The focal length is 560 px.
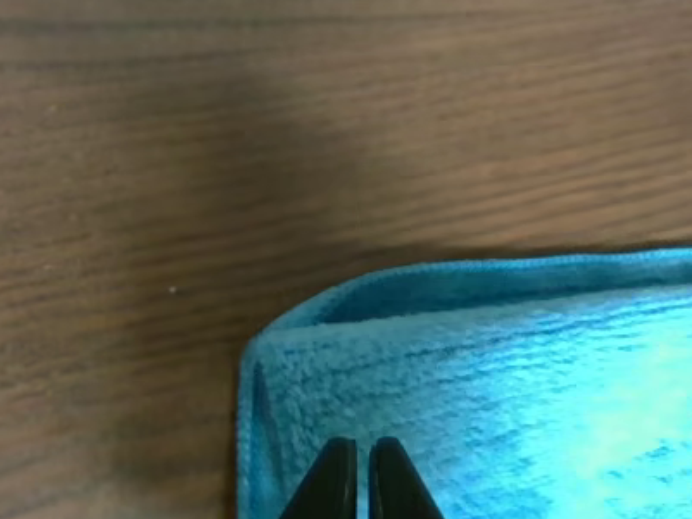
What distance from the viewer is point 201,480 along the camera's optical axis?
158mm

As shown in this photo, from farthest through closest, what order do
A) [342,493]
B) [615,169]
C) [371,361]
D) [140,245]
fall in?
1. [615,169]
2. [140,245]
3. [371,361]
4. [342,493]

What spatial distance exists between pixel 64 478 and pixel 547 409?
13.4cm

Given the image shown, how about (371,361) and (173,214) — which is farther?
(173,214)

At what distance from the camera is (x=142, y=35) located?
0.621 ft

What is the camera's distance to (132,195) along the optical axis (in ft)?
0.575

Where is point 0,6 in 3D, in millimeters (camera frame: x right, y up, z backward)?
(-112, 82, -183)

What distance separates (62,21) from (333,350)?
0.142 metres

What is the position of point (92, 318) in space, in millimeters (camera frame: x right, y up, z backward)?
(-74, -17, -164)

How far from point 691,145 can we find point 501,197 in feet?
0.291

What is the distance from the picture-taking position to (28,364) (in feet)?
0.519

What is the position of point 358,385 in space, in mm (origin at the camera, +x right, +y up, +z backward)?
(3, -33, -145)

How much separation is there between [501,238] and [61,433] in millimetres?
149

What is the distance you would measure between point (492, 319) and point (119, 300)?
0.355 feet

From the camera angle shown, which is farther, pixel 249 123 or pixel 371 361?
pixel 249 123

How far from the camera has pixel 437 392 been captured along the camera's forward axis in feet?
0.486

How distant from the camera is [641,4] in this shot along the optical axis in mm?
233

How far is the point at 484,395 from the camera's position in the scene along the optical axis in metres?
0.151

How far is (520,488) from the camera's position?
15.3cm

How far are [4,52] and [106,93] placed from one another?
3.4 cm

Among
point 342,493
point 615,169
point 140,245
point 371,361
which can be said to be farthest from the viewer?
point 615,169

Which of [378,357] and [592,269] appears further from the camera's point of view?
[592,269]

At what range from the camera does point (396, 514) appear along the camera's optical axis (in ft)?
0.215
